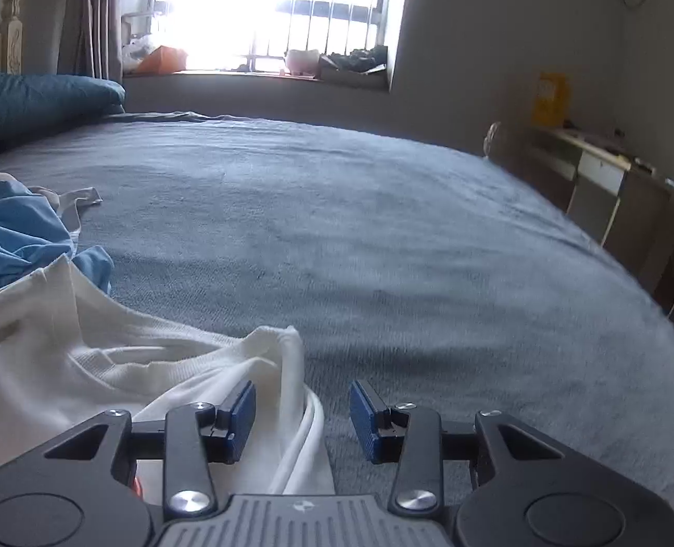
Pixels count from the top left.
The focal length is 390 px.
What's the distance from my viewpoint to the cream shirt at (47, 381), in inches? Somewhere near 5.8 in.
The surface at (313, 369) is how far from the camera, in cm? Close to 24.4 cm.
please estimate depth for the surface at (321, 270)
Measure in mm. Close to 366 mm.
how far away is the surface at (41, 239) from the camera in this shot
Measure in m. About 0.252 m.
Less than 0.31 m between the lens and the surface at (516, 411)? yes
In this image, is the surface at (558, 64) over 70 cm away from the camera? yes
